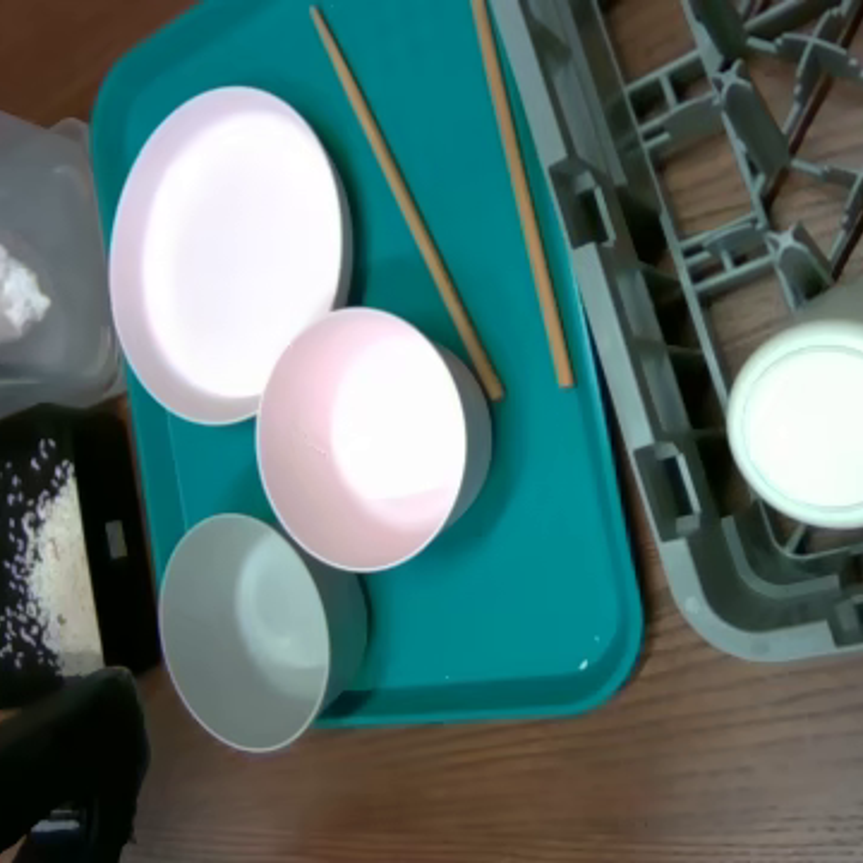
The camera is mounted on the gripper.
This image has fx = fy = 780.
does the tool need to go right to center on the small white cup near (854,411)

yes

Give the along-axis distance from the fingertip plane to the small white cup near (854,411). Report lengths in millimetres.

113 millimetres

